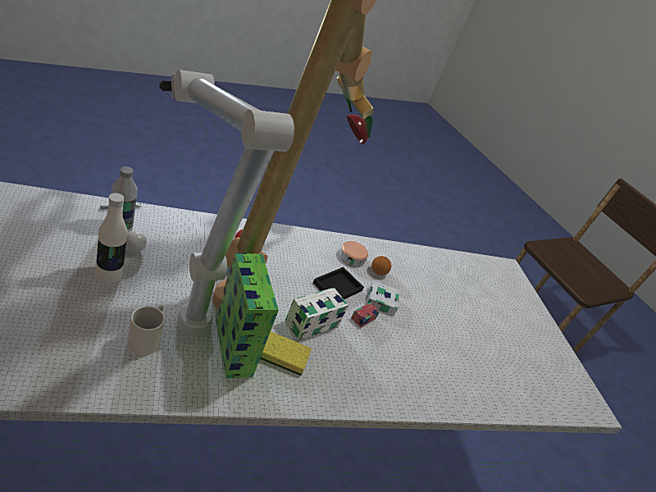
The box seen at 365,314 or the spot at 119,257, which one's closer?
A. the box seen at 365,314 B. the spot at 119,257
=> B. the spot at 119,257
Can you measure the box seen at 365,314 to the spot at 527,251?
A. 151 cm B. 85 cm
=> A. 151 cm
From the camera, how far is the sponge seen at 285,353?
A. 123 cm B. 60 cm
=> A. 123 cm
The spot at 218,312 or the spot at 312,239: which one is nearer the camera?
A. the spot at 218,312 B. the spot at 312,239
=> A. the spot at 218,312
